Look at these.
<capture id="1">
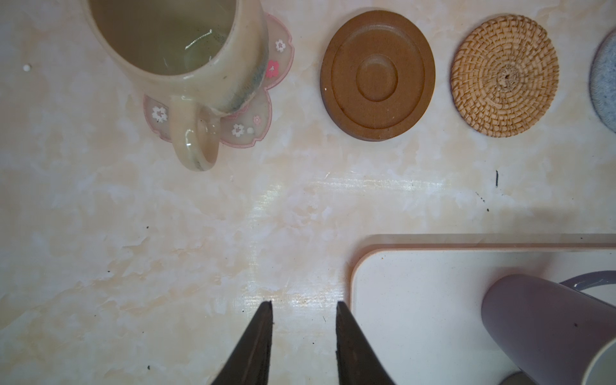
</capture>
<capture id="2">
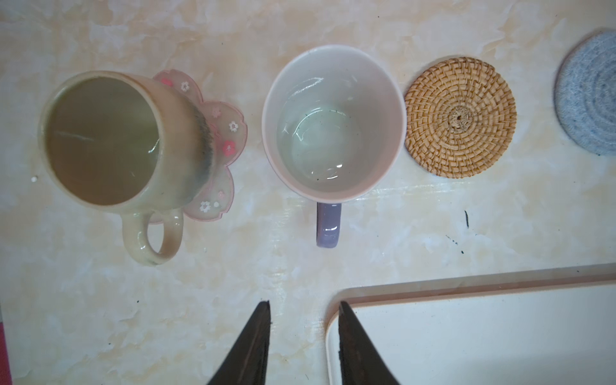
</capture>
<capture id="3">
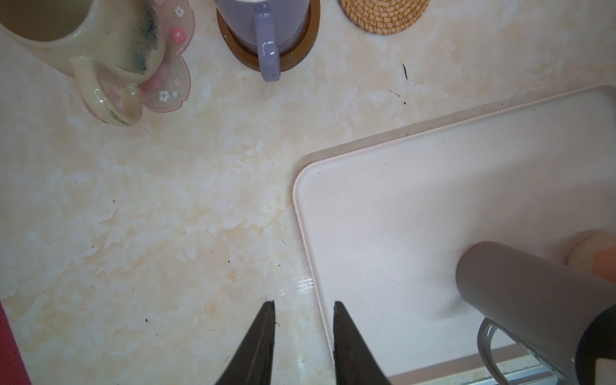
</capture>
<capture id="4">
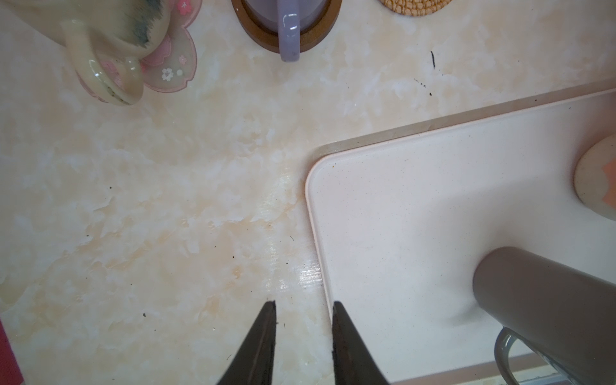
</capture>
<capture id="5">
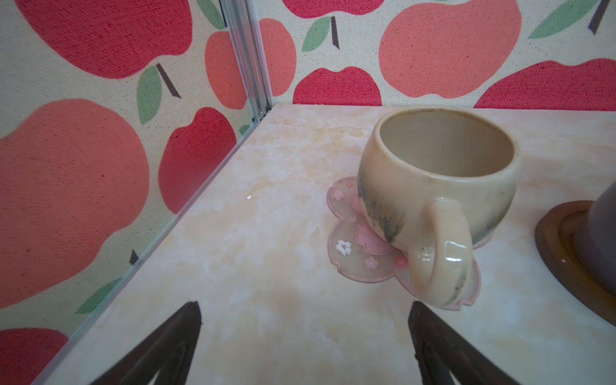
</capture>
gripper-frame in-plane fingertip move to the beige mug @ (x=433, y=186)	right: 7.5 centimeters; up: 3.4 centimeters
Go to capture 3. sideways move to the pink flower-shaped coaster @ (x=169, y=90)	left: 14.6 centimeters
